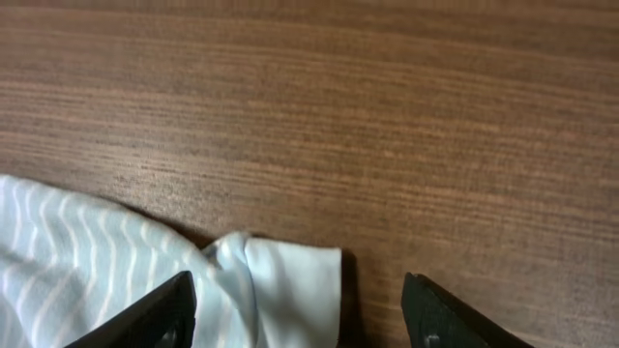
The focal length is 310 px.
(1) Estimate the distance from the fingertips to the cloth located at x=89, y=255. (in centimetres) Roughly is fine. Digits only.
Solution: 10
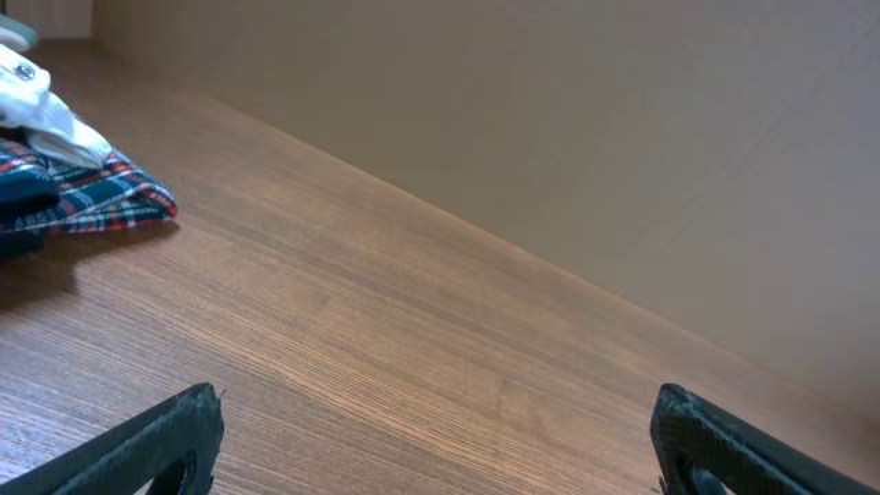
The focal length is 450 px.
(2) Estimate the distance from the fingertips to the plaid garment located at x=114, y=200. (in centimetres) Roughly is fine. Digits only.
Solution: 33
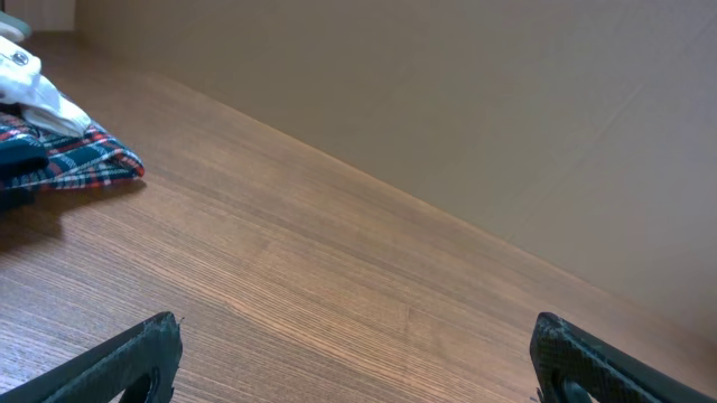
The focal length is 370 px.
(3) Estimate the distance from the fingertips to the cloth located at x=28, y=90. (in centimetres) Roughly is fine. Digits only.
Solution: 32
